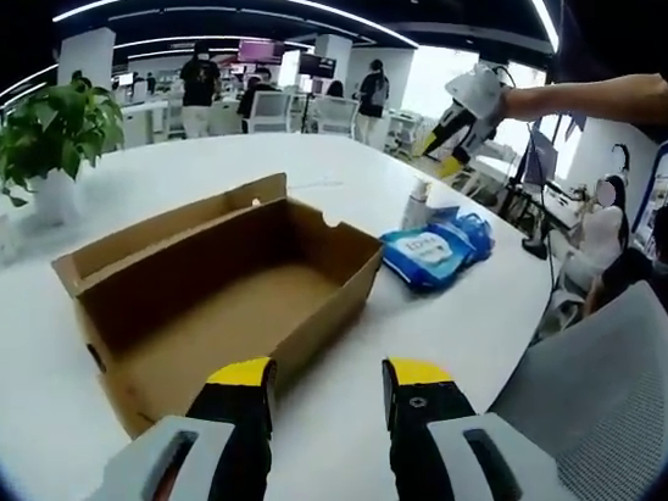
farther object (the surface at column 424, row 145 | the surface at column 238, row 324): surface at column 424, row 145
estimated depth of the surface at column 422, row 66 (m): 4.37
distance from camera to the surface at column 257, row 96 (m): 2.24
